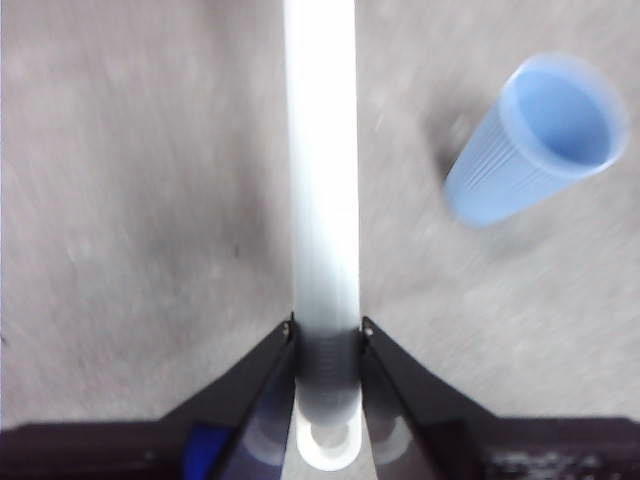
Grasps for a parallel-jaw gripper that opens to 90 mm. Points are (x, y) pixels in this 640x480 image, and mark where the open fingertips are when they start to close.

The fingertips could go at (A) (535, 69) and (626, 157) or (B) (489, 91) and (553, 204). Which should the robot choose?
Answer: B

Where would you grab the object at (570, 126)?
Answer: [[487, 94], [586, 188]]

